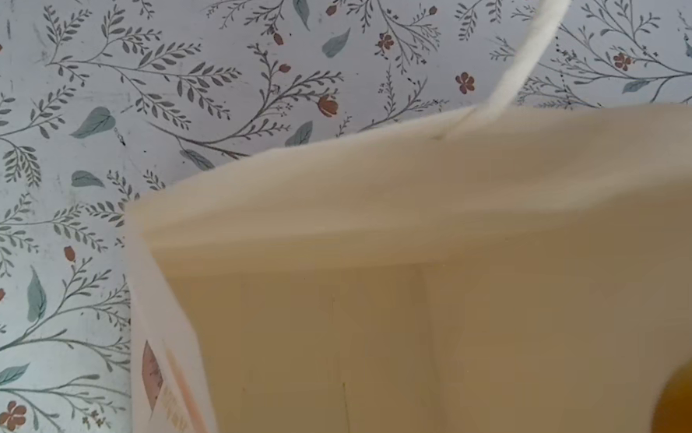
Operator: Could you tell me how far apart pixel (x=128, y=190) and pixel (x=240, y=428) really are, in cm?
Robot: 16.2
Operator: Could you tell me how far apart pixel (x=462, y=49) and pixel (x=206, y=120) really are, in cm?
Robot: 22.1
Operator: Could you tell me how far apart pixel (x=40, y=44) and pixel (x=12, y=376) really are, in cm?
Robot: 21.4
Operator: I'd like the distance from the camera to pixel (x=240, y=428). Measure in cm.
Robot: 28.8
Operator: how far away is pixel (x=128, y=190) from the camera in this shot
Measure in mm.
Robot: 338
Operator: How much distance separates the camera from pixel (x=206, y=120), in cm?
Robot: 36.6
